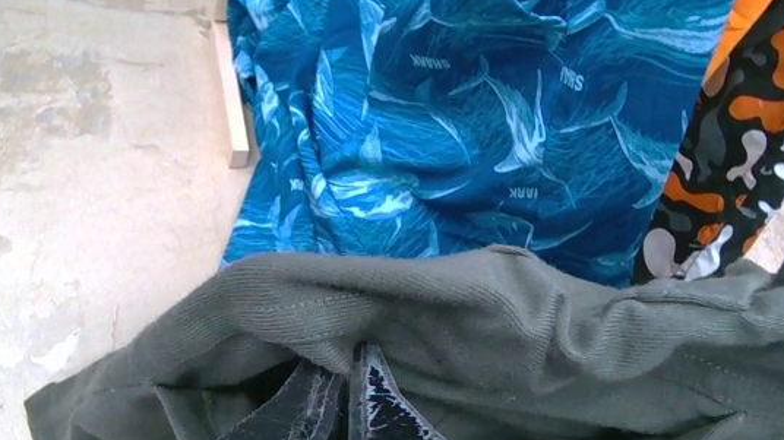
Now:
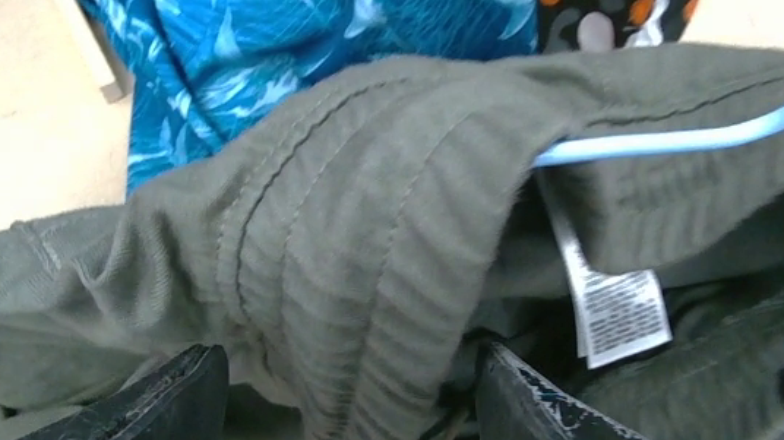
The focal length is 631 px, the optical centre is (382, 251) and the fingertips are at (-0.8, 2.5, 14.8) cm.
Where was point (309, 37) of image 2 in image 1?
[448, 165]
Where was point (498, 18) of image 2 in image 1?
[638, 188]
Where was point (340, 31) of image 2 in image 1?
[482, 166]
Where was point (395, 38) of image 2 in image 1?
[548, 174]
